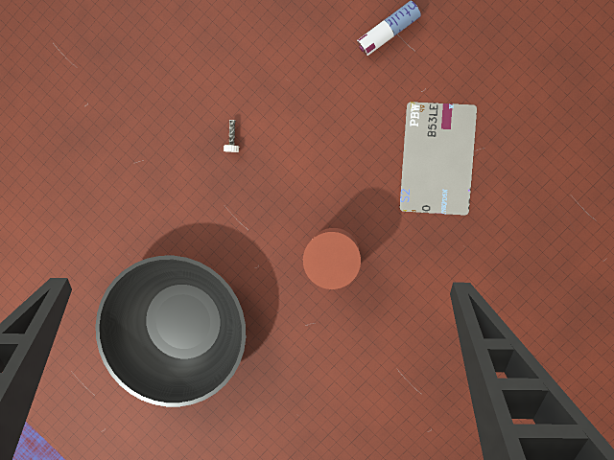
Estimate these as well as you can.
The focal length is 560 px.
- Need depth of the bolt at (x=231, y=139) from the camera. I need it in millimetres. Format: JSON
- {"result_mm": 444}
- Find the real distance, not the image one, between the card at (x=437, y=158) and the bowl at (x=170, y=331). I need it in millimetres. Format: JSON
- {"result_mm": 258}
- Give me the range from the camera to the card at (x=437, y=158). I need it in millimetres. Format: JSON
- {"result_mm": 440}
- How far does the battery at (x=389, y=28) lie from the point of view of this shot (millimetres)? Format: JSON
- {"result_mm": 423}
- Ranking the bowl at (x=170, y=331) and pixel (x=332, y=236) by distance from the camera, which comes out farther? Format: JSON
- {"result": "bowl at (x=170, y=331)"}
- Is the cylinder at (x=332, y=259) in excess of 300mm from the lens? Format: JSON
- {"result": true}
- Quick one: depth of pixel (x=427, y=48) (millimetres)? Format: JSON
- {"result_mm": 436}
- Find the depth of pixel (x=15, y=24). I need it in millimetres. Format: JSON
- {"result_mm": 459}
